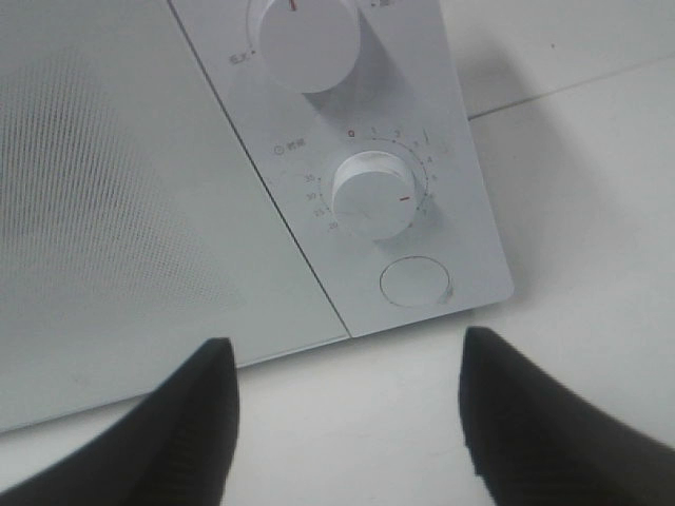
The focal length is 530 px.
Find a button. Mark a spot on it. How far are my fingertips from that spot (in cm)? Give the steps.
Where the fingertips would meet: pixel (338, 370), depth: about 12.0 cm
Button: pixel (413, 283), depth: about 26.6 cm
Ahead = object depth - fingertip depth = 26.6 - 12.0 = 14.6 cm
Right of the fingertips: about 3.8 cm
Down from the fingertips: about -0.6 cm
Distance = sqrt(ahead^2 + right^2 + down^2) = sqrt(14.6^2 + 3.8^2 + (-0.6)^2) = 15.1 cm
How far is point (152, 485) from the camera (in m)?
0.083
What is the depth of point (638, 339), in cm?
25.9
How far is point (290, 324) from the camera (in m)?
0.290
